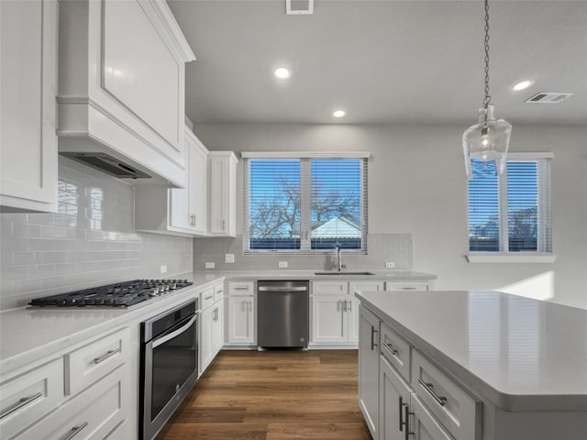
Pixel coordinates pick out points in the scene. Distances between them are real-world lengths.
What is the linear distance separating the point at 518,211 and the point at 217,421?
4445 mm

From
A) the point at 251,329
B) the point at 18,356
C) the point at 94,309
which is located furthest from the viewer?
the point at 251,329

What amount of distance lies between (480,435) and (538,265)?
175 inches

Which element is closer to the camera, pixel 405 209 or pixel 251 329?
pixel 251 329

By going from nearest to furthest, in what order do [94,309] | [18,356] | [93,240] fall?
[18,356] < [94,309] < [93,240]

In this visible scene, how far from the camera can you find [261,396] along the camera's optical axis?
2.49 metres

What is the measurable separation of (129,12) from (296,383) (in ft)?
9.27

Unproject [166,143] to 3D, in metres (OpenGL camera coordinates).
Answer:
(-0.82, 0.50, -2.06)

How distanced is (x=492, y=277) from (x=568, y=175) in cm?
172

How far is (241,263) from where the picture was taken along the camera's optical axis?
411 cm

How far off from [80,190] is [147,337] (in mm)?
1028

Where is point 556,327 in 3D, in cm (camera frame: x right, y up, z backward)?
(97, -40, -116)

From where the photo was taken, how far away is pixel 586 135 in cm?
425

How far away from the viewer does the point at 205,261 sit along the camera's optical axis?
161 inches

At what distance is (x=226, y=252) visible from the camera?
4.10 m

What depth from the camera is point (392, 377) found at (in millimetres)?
1436

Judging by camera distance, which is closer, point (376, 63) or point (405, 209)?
point (376, 63)

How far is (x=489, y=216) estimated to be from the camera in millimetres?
4293

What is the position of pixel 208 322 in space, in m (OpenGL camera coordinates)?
(-0.77, -0.93, -2.87)

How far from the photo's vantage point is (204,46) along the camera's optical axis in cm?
252

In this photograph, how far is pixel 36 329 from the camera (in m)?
1.13

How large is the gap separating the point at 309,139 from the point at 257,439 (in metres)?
3.35

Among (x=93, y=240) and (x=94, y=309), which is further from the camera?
(x=93, y=240)
